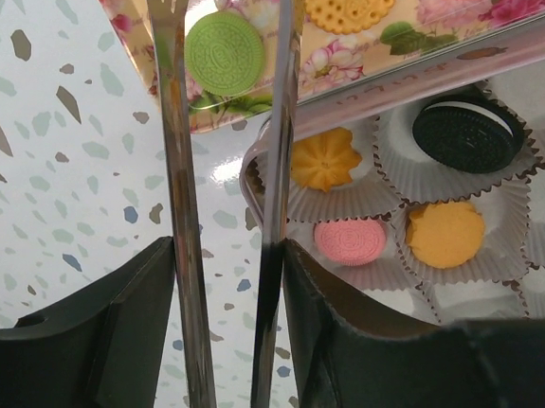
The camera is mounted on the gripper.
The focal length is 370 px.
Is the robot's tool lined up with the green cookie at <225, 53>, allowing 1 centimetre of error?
No.

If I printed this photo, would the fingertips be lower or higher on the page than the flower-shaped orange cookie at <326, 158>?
Lower.

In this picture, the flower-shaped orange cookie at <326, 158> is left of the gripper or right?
right

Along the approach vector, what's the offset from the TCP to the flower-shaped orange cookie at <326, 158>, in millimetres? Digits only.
67

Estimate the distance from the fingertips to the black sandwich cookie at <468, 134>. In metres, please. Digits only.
0.121

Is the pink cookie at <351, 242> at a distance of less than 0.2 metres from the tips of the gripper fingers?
Yes.

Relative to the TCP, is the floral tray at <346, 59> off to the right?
Yes.

